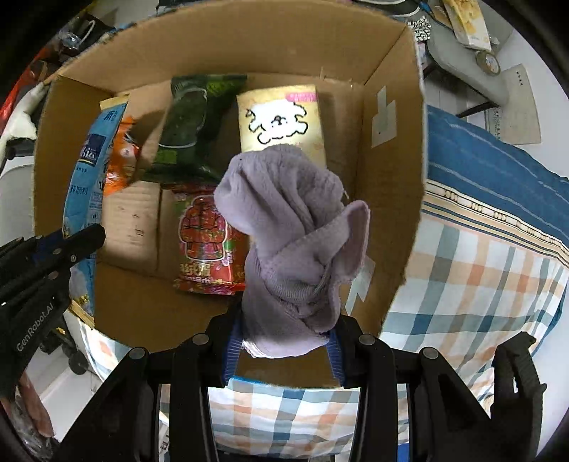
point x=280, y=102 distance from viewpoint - 12.7cm
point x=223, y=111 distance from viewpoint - 15.6cm
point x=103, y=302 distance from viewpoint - 16.8cm
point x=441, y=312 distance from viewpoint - 20.7cm
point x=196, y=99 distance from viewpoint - 13.9cm
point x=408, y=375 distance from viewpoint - 6.1cm
